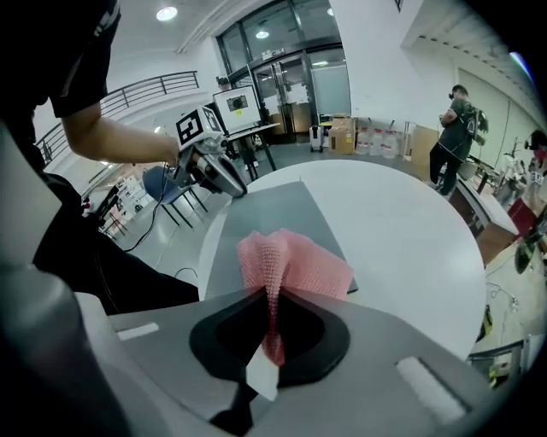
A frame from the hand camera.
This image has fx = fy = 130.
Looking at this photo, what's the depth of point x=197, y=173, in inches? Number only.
9.4
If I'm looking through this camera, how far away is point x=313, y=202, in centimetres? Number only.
20.0
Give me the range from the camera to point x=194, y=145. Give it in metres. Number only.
0.189
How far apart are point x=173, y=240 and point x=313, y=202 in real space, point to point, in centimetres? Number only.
180.1
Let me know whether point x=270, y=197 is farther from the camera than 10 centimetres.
Yes.
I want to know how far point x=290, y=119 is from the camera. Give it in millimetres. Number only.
3153
